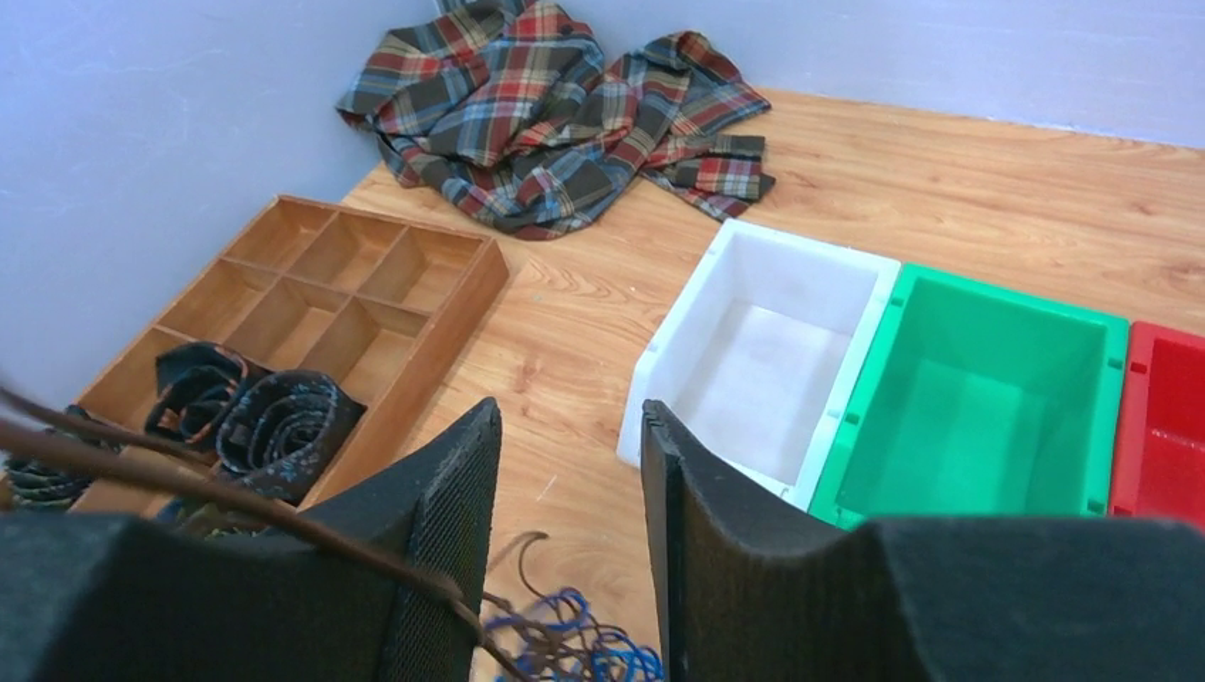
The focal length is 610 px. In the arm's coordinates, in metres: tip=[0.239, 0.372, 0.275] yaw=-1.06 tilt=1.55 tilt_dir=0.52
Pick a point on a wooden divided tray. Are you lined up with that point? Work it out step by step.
Wooden divided tray: pixel (344, 291)
Where the gripper would land, going straight down: (667, 655)
Gap right in the image ≈ -0.245 m
Gap up in the image ≈ 0.268 m
Image right, in the arm's axes = (cos(yaw), sin(yaw)) = (cos(-1.06), sin(-1.06)) = (0.489, -0.872)
Image up, in the arm's axes = (-sin(yaw), cos(yaw)) = (0.872, 0.489)
Move = gap right · image right + gap up · image up = -0.245 · (0.489, -0.872) + 0.268 · (0.872, 0.489) = (0.114, 0.345) m
Goal = tip + move = (0.239, 0.372) + (0.114, 0.345) = (0.353, 0.717) m
Distance to move = √(0.114² + 0.345²) = 0.363 m
Lined up (within 0.02 m)? 0.363 ≥ 0.02, so no
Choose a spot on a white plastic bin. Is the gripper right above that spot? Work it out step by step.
White plastic bin: pixel (755, 354)
Where the gripper would land, going straight down: (667, 655)
Gap right in the image ≈ 0.079 m
Gap up in the image ≈ 0.200 m
Image right, in the arm's axes = (cos(yaw), sin(yaw)) = (cos(-1.06), sin(-1.06)) = (0.489, -0.872)
Image up, in the arm's axes = (-sin(yaw), cos(yaw)) = (0.872, 0.489)
Move = gap right · image right + gap up · image up = 0.079 · (0.489, -0.872) + 0.200 · (0.872, 0.489) = (0.213, 0.029) m
Goal = tip + move = (0.239, 0.372) + (0.213, 0.029) = (0.452, 0.401) m
Distance to move = √(0.213² + 0.029²) = 0.215 m
Lined up (within 0.02 m)? 0.215 ≥ 0.02, so no
